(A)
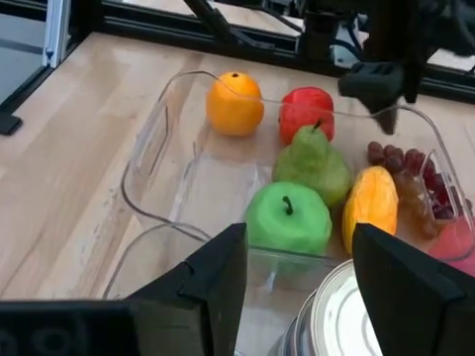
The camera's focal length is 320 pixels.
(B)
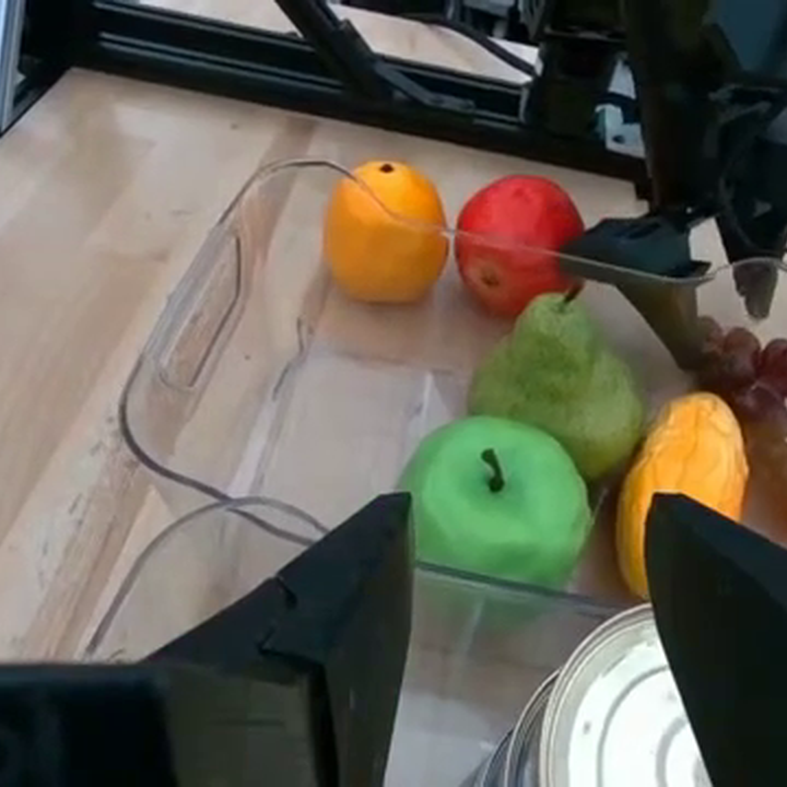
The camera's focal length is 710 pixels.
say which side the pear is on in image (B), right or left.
right

